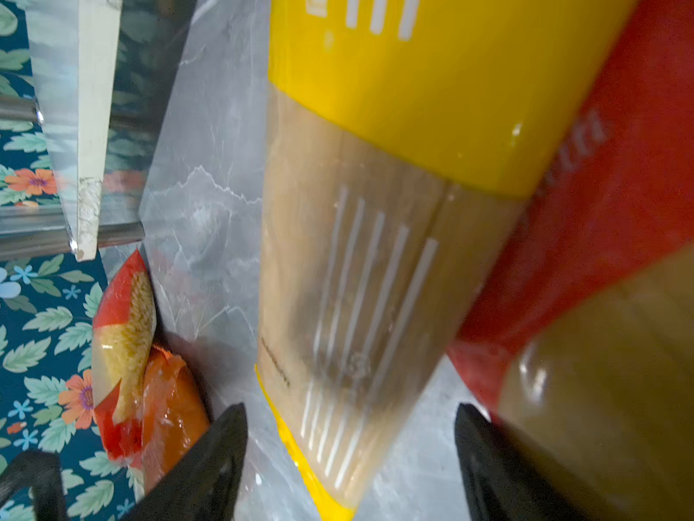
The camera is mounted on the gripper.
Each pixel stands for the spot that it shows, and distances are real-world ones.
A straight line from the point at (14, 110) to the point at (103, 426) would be 34.2 cm long.
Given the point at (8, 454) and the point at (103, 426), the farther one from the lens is the point at (8, 454).
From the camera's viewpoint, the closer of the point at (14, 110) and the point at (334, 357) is the point at (334, 357).
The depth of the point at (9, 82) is 41.4 cm.
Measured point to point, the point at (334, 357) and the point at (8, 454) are 79.3 cm apart.
